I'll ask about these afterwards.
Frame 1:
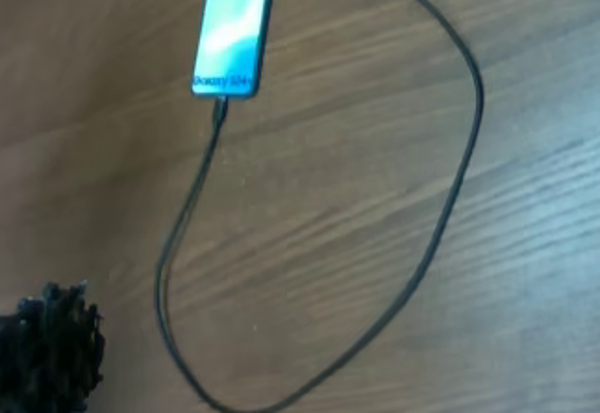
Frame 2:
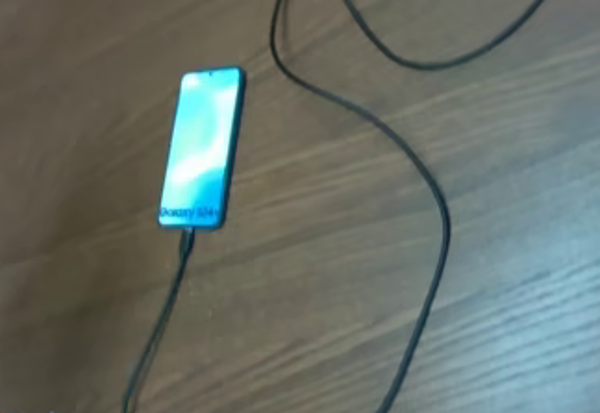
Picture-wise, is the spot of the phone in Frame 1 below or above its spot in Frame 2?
above
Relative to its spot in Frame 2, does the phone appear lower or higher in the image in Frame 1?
higher
